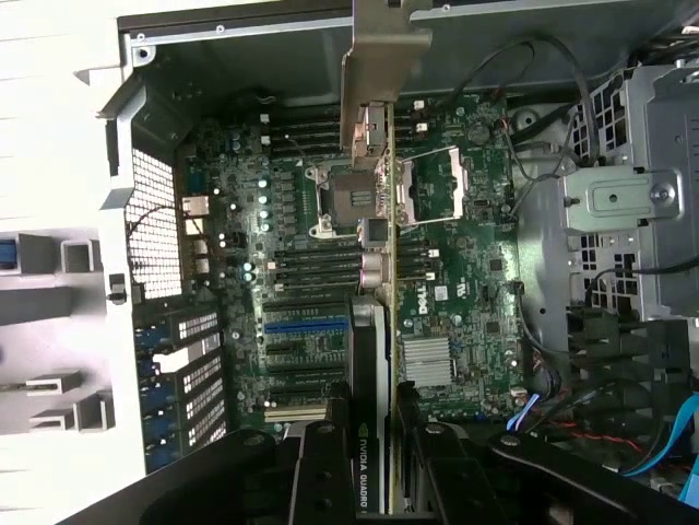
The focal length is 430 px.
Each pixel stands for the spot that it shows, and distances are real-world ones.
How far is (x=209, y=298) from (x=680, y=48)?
17.70 inches

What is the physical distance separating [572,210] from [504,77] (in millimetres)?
144

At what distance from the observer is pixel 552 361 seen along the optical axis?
41.1 centimetres

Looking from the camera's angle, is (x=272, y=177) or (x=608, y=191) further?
(x=272, y=177)

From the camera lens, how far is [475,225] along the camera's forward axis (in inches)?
16.15

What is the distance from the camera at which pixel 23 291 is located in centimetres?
37.5

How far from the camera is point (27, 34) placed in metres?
0.443

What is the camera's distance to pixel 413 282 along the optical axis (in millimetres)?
411

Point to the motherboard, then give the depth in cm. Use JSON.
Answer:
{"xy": [459, 295], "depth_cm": 41.1}

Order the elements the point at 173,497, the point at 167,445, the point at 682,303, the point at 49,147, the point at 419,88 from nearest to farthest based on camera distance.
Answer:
1. the point at 173,497
2. the point at 167,445
3. the point at 682,303
4. the point at 419,88
5. the point at 49,147

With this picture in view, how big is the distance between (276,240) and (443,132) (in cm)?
19.0

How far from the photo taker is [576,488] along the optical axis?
0.083 meters

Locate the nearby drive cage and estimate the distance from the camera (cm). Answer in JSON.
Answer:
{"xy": [612, 197], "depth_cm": 33.1}

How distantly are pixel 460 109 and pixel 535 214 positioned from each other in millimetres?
124

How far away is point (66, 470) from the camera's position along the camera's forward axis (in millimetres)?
441

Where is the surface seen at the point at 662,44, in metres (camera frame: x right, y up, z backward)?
(0.253, 0.180, -0.343)

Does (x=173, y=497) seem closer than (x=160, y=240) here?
Yes

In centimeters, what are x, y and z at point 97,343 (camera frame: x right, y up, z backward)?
(-25.7, -7.8, -43.6)

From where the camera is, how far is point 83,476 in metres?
0.440
